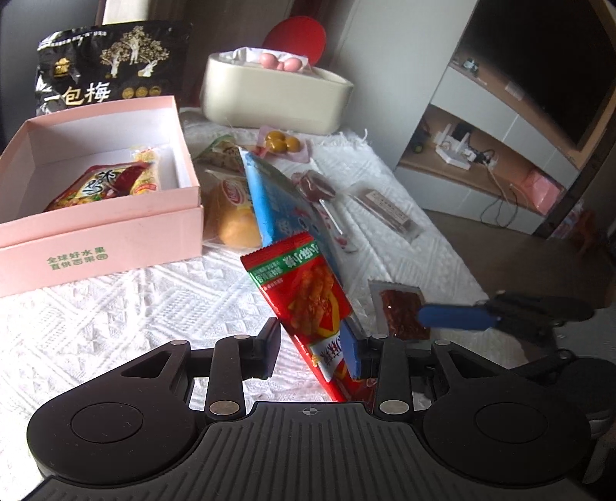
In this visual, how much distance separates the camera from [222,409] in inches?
2.36

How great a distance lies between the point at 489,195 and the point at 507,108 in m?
0.581

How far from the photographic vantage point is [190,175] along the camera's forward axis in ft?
0.607

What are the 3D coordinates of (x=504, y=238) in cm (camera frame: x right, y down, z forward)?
(135.9, -10.9, 166.7)

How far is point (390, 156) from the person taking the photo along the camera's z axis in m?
1.186

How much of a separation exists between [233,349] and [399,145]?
1.243m

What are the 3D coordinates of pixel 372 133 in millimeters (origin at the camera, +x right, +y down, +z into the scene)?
(259, -492, 1088)

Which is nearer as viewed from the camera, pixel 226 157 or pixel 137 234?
pixel 137 234

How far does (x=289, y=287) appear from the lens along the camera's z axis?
15.6cm

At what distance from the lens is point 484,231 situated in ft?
5.243

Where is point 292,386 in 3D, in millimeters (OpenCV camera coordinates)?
(-11, 86, 174)

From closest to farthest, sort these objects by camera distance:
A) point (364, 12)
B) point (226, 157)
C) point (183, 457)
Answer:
point (183, 457) → point (226, 157) → point (364, 12)

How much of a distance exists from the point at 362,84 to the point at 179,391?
110.5 centimetres

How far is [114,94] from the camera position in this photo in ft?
0.909

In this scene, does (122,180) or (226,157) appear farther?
(226,157)

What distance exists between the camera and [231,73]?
32.8 centimetres

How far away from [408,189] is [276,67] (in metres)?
1.152

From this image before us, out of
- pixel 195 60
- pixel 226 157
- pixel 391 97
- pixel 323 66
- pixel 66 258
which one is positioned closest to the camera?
pixel 66 258

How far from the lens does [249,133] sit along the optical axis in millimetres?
391

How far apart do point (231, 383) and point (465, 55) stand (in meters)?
1.468

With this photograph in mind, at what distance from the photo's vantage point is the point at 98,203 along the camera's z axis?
14.0 cm

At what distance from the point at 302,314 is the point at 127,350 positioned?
11.8 cm
